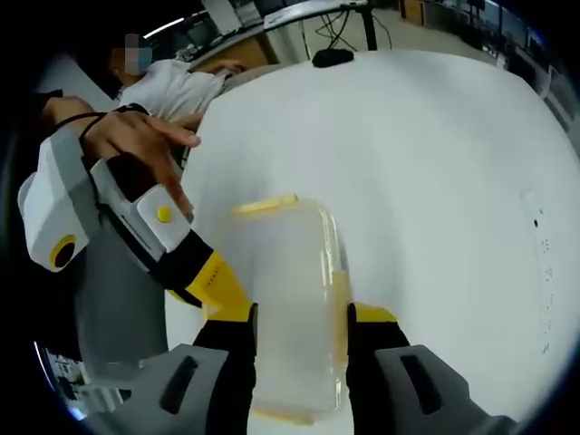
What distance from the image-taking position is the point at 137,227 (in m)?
0.07

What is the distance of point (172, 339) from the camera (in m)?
0.21

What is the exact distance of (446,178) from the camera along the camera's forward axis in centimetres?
17.5

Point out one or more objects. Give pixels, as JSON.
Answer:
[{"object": "white housing", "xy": [51, 214]}]

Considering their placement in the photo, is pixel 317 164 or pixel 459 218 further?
pixel 317 164

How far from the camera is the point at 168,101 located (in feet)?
1.83

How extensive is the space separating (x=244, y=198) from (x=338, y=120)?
17.8 centimetres

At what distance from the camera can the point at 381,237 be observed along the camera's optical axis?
0.594 ft

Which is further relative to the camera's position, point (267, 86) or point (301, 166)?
point (267, 86)

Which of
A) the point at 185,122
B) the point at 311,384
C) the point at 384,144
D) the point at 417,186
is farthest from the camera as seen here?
the point at 185,122

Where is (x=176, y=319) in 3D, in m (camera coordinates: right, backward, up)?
(-0.188, -0.225, -0.153)

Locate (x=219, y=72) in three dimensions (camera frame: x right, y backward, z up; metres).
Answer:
(-0.389, -0.687, 0.743)

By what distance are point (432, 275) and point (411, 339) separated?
0.220ft

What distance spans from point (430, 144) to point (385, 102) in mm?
105

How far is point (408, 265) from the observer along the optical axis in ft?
0.53

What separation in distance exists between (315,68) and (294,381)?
1.816 feet

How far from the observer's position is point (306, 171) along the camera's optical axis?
0.24 meters

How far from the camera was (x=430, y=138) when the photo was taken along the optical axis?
0.20 m
